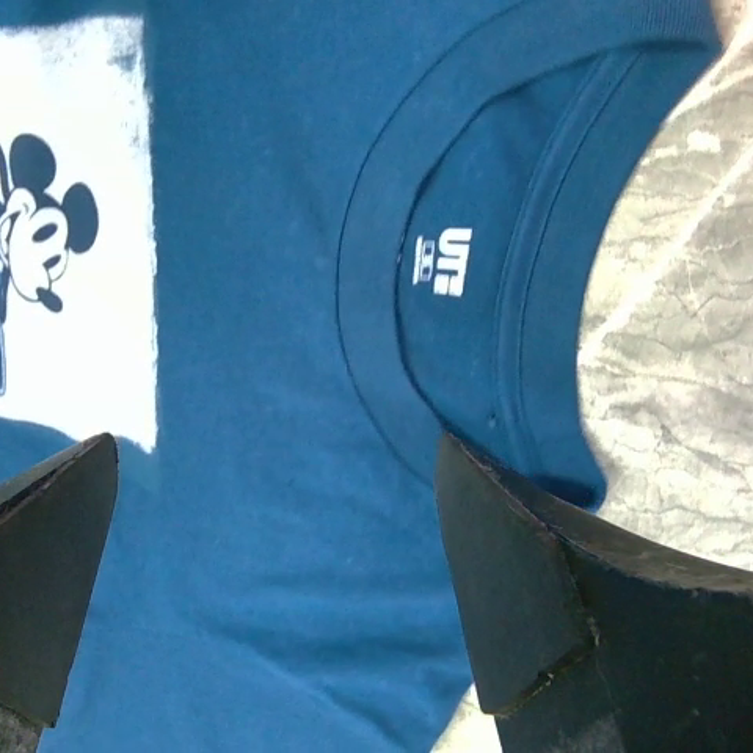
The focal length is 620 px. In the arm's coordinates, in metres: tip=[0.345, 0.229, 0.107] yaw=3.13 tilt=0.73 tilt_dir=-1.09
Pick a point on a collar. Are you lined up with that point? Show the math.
Collar: at (371, 298)
Spot straight below the gripper: (376, 368)
Error right in the image ≈ -0.002 m
Error up in the image ≈ 0.026 m
Image right, in the arm's axes = (cos(yaw), sin(yaw)) = (cos(3.13), sin(3.13)) = (-1.000, 0.012)
Image up, in the arm's axes = (-sin(yaw), cos(yaw)) = (-0.012, -1.000)
Move = error right × image right + error up × image up = -0.002 × (-1.000, 0.012) + 0.026 × (-0.012, -1.000) = (0.002, -0.026) m
New position = tip + move = (0.345, 0.229) + (0.002, -0.026) = (0.347, 0.203) m
Distance to move = √(0.002² + (-0.026)²) = 0.026 m
Lined up (within 0.02 m)? 0.026 ≥ 0.02, so no
